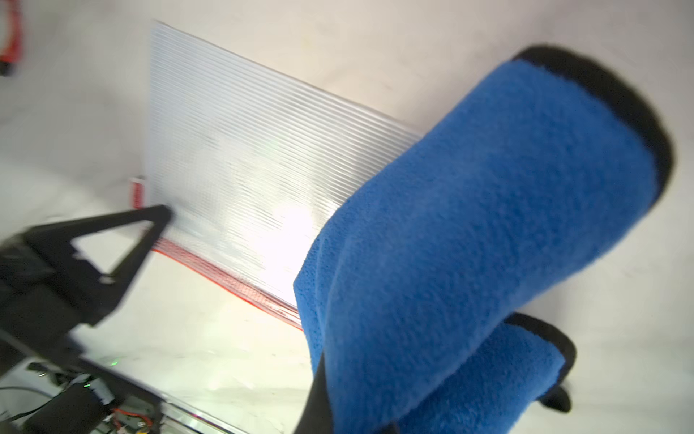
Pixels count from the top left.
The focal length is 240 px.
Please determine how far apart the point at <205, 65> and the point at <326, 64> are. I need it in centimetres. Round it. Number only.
9
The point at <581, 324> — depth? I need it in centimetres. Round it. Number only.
16
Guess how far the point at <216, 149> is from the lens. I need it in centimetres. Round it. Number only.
19
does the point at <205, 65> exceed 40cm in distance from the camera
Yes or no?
no
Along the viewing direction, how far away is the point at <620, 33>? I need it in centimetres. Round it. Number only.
12
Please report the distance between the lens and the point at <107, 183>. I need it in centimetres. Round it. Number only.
23
